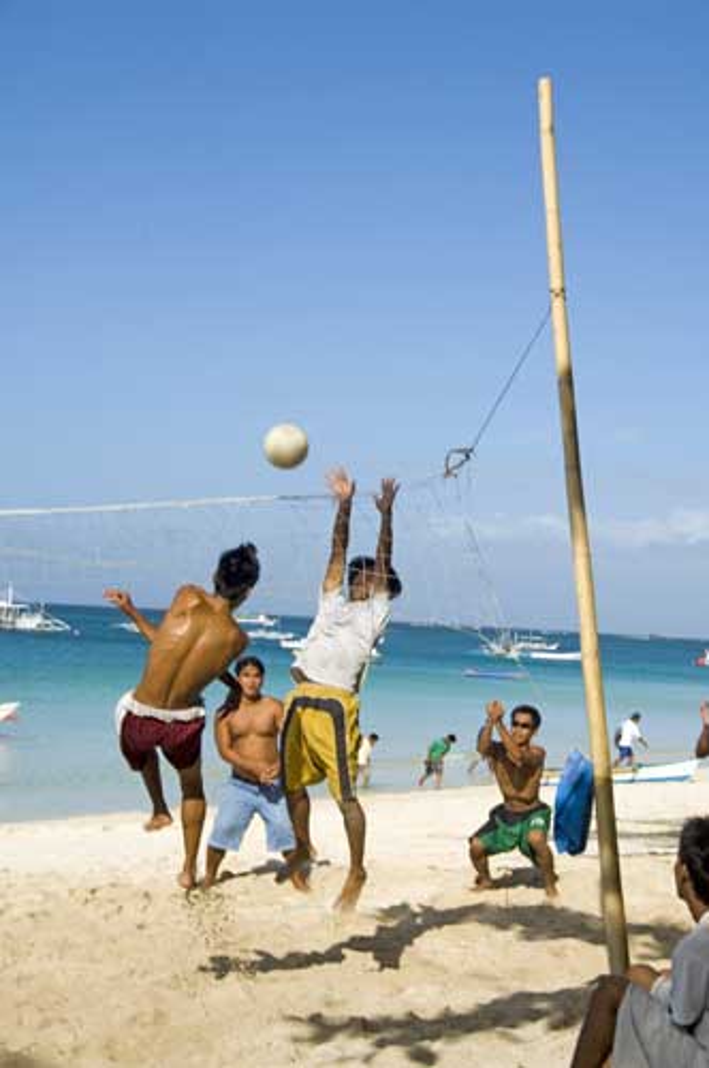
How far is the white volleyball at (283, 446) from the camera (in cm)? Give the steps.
Endpoints: (286, 422), (286, 470)
True size ≈ 25.2 cm
Size in the image = 470 - 422 = 48 px
Focal length ≈ 1150 px
Depth = focal length * true size / size in the image = 1150 * 25.2 / 48 = 603.8 cm
